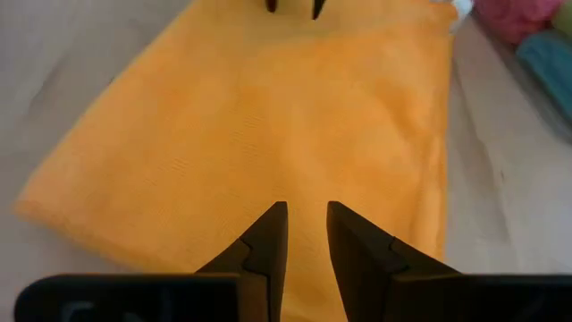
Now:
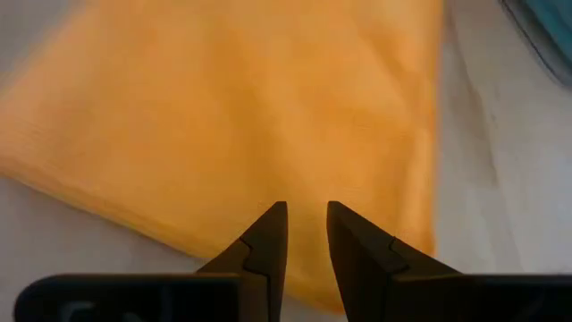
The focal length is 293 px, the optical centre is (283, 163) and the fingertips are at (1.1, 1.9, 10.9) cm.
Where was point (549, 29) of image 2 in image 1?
[550, 88]
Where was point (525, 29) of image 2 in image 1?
[528, 90]
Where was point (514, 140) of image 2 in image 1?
[522, 197]
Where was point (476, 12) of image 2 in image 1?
[483, 76]
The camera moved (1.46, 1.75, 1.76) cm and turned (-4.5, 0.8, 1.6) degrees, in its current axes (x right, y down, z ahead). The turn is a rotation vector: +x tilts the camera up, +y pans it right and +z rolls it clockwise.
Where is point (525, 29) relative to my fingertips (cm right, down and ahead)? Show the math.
Same point in image 1: (528, 90)
Lens distortion: small
Without the rotation = (528, 90) rotated by (4.5, -0.8, -1.6) degrees = (524, 59)
Shift in y = 59 − 29 = 30 px
Pixels from centre = 59 − 163 = -104 px
Depth = (focal length × move down − pixels from centre × move ahead) ÷ shift = (293 × 1.75 − (-104) × 1.76) ÷ 30 = (512.75 − (-183.04)) ÷ 30 = 695.79 ÷ 30 = 23.2 cm
Right of the camera ≈ 19.4 cm
Down from the camera ≈ -10.8 cm
From the fingertips = (right, down, depth) − fingertips = (19.4, -10.8, 23.2) − (1.1, 1.9, 10.9) = (18.3, -12.7, 12.3) cm
Between the fingers? no
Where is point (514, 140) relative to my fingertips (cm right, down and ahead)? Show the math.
Same point in image 1: (522, 197)
Lens distortion: small
Without the rotation = (522, 197) rotated by (4.5, -0.8, -1.6) degrees = (515, 167)
Shift in y = 167 − 140 = 27 px
Pixels from centre = 167 − 163 = 4 px
Depth = (focal length × move down − pixels from centre × move ahead) ÷ shift = (293 × 1.75 − 4 × 1.76) ÷ 27 = (512.75 − 7.04) ÷ 27 = 505.71 ÷ 27 = 18.7 cm
Right of the camera ≈ 15.0 cm
Down from the camera ≈ -1.5 cm
From the fingertips = (right, down, depth) − fingertips = (15.0, -1.5, 18.7) − (1.1, 1.9, 10.9) = (13.9, -3.4, 7.8) cm
Between the fingers? no
